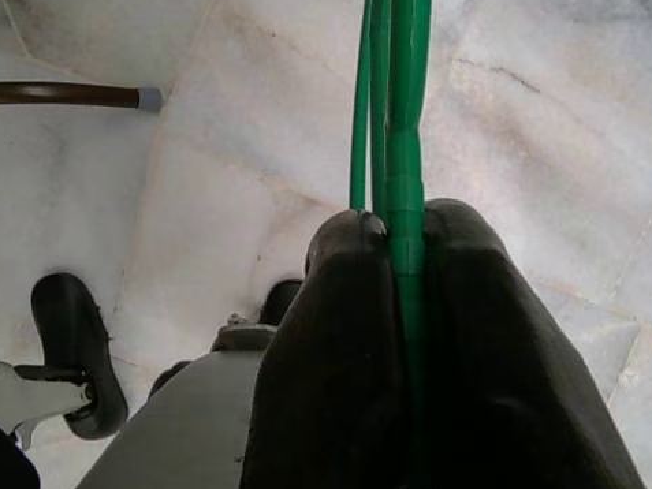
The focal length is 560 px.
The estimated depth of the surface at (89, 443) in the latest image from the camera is 619 mm.
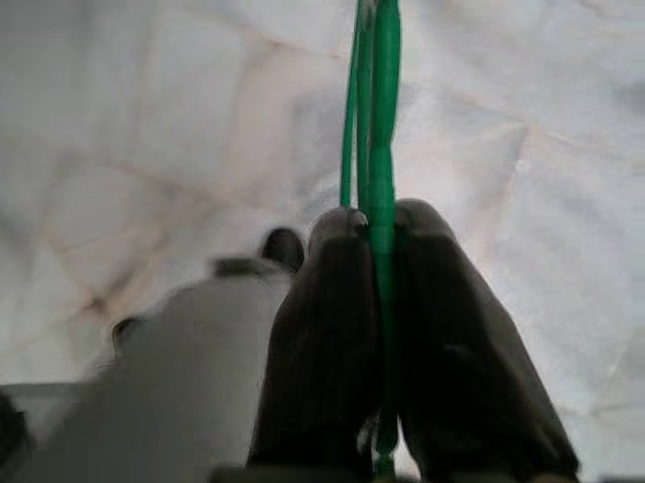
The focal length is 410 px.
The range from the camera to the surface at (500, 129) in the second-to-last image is 593 mm.
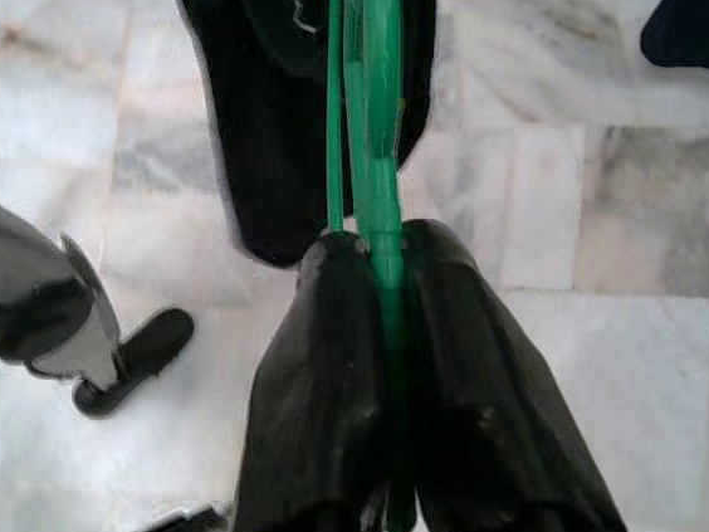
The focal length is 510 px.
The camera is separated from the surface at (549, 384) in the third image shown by 65 mm.
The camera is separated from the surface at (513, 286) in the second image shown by 604 mm.
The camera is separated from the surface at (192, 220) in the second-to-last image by 594 mm.
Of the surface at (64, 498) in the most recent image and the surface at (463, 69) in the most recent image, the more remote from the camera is the surface at (463, 69) in the most recent image.
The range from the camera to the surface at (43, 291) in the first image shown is 590 mm.
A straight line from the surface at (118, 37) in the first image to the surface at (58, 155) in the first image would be 143 mm long.
